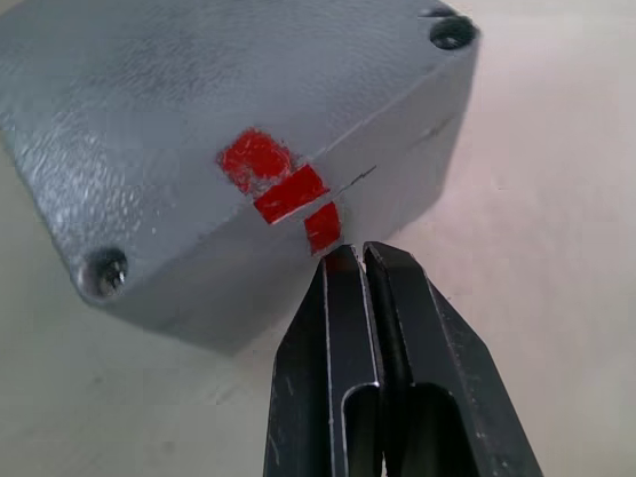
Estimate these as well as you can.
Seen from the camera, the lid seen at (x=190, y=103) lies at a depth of 8 centimetres.
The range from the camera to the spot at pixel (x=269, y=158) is 7 centimetres.
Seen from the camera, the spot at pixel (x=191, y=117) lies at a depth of 8 centimetres.
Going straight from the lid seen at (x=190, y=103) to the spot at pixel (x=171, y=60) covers 1 centimetre.
